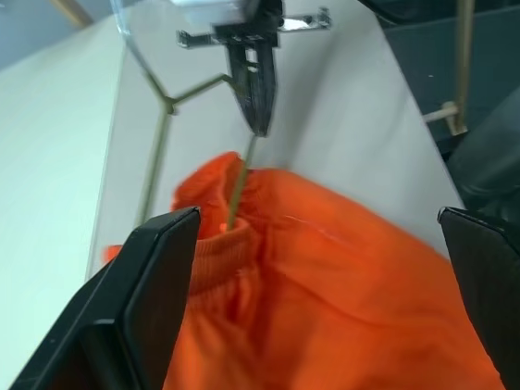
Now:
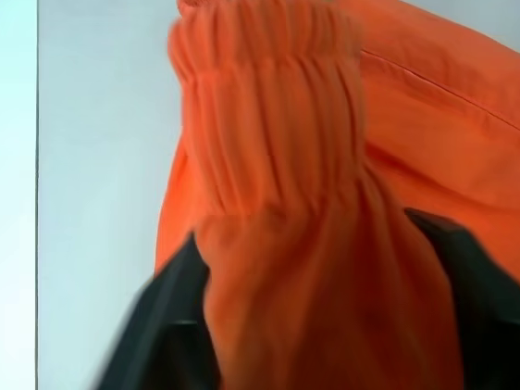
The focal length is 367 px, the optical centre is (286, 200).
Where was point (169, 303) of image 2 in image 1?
on the gripper
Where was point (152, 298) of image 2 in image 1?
on the gripper
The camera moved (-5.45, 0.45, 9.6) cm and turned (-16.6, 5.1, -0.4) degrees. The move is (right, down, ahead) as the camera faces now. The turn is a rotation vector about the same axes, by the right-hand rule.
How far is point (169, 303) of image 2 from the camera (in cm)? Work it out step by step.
Same point in image 1: it moves with the camera, so can't triangulate
Depth ≈ 6.2 cm
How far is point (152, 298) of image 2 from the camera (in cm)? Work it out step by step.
Same point in image 1: it moves with the camera, so can't triangulate
Depth ≈ 6.3 cm
